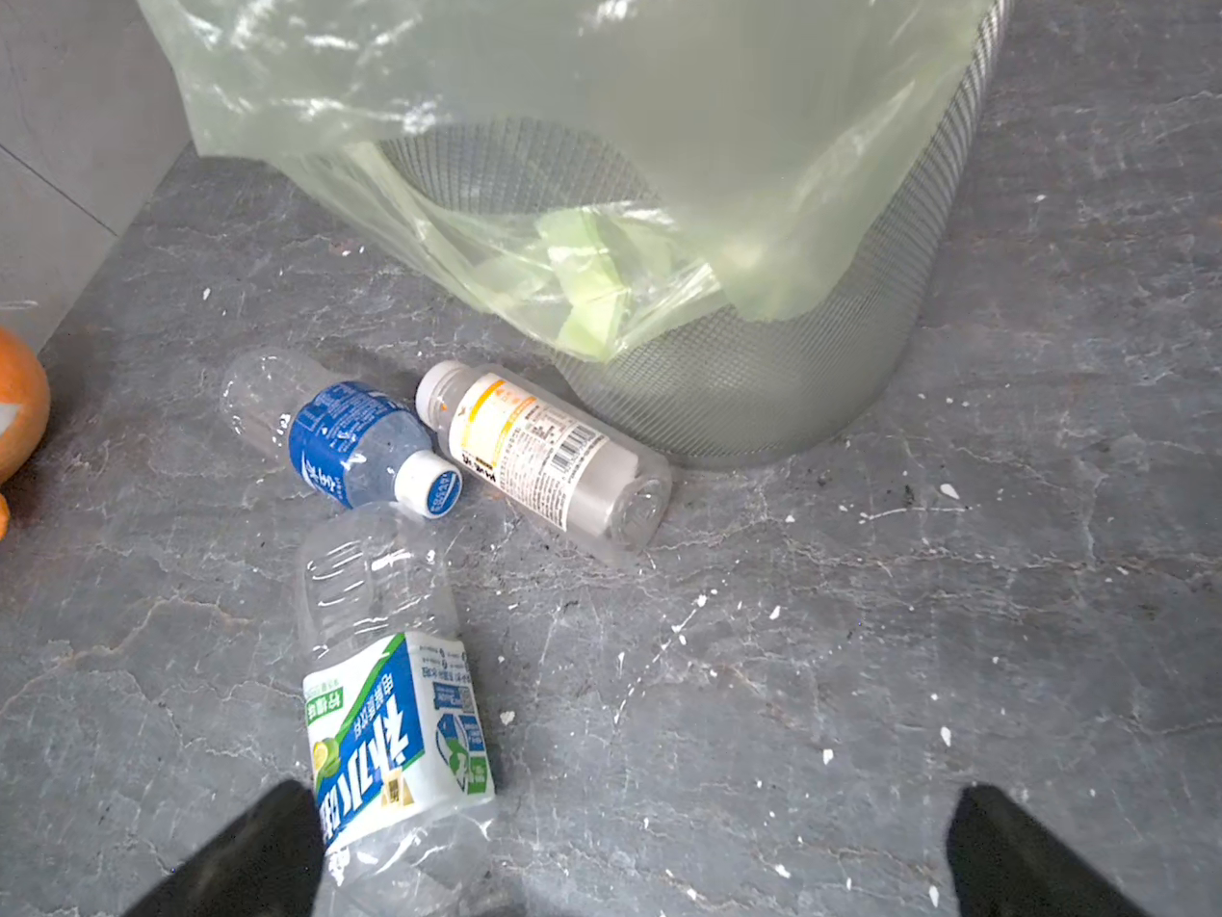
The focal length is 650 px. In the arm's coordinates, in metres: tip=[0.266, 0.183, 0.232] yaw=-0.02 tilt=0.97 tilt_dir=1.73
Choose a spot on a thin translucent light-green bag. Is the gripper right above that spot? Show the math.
Thin translucent light-green bag: pixel (700, 38)
Where the gripper would land: (753, 801)
Error right in the picture ≈ 0.022 m, after correcting for the viewing angle (in raw pixels, the point is left of the landing spot)
Error up in the picture ≈ 0.108 m
Picture right, in the arm's axes = (cos(yaw), sin(yaw)) = (cos(-0.02), sin(-0.02)) = (1.000, -0.020)
Picture up, in the arm's axes = (-sin(yaw), cos(yaw)) = (0.020, 1.000)
Move = error right × picture right + error up × picture up = 0.022 × (1.000, -0.020) + 0.108 × (0.020, 1.000) = (0.024, 0.108) m
New position = tip + move = (0.266, 0.183) + (0.024, 0.108) = (0.290, 0.291) m
Distance to move = √(0.024² + 0.108²) = 0.111 m
Lined up (within 0.02 m)? 0.111 ≥ 0.02, so no
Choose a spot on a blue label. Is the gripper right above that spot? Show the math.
Blue label: pixel (341, 414)
Where the gripper would land: (753, 801)
Error right in the picture ≈ -0.202 m
Error up in the picture ≈ 0.176 m
Picture right, in the arm's axes = (cos(yaw), sin(yaw)) = (cos(-0.02), sin(-0.02)) = (1.000, -0.020)
Picture up, in the arm's axes = (-sin(yaw), cos(yaw)) = (0.020, 1.000)
Move = error right × picture right + error up × picture up = -0.202 × (1.000, -0.020) + 0.176 × (0.020, 1.000) = (-0.198, 0.180) m
New position = tip + move = (0.266, 0.183) + (-0.198, 0.180) = (0.068, 0.363) m
Distance to move = √((-0.198)² + 0.180²) = 0.268 m
Lined up (within 0.02 m)? 0.268 ≥ 0.02, so no
